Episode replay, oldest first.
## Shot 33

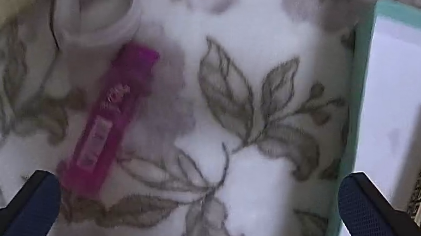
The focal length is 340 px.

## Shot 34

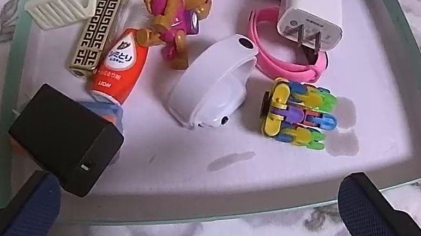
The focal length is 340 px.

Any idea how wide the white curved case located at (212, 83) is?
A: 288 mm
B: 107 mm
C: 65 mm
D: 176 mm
C
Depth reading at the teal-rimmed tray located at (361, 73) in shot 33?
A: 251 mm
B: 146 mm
B
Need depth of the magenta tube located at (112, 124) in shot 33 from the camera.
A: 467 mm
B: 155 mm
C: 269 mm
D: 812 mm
B
